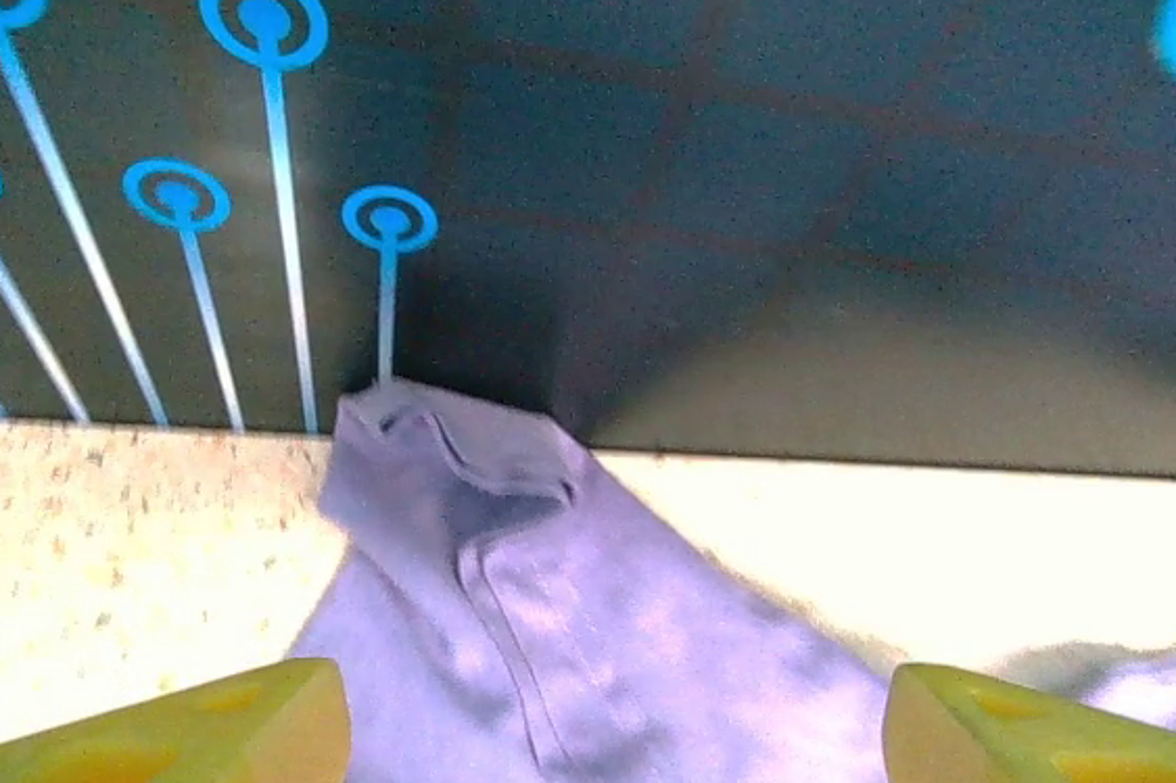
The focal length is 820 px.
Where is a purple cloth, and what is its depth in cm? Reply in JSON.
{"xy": [592, 725], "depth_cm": 19.7}
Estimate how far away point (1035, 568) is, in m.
0.251
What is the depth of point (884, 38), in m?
0.124
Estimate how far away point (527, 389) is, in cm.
20.5
